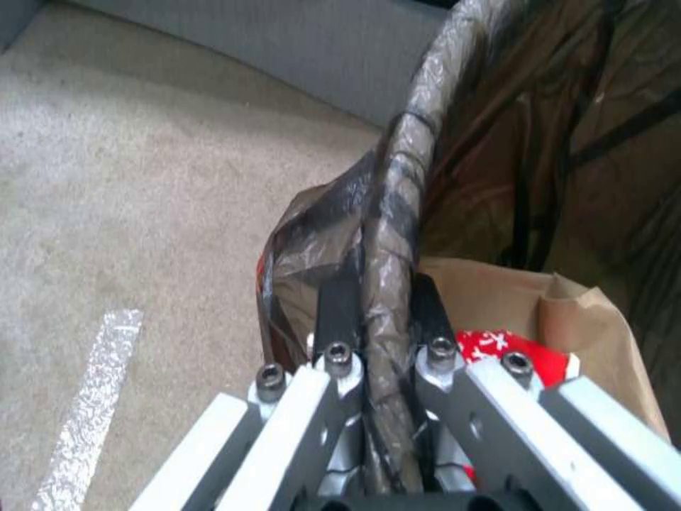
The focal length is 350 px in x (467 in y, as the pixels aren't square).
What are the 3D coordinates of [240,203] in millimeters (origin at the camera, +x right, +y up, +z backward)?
(-155, 65, -541)

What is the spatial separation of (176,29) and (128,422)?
1.761ft

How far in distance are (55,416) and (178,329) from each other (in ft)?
0.473

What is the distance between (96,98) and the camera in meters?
0.571

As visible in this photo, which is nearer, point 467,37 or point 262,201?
point 467,37

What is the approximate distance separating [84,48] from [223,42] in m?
0.248

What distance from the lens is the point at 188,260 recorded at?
491mm

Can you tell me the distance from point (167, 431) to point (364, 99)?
0.490 m

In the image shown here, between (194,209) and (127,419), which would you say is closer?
(127,419)

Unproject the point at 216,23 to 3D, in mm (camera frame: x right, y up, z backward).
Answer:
(-222, 318, -618)

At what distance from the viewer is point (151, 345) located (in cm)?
43.7

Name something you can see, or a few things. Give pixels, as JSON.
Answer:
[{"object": "trash bin", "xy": [396, 213]}]

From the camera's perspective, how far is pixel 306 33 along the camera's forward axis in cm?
57.3

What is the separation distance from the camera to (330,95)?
633mm

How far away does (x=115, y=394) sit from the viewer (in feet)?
1.338

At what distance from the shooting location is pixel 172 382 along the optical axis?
42.3cm

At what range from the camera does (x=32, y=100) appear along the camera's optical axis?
0.550 m

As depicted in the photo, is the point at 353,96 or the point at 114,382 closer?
the point at 114,382
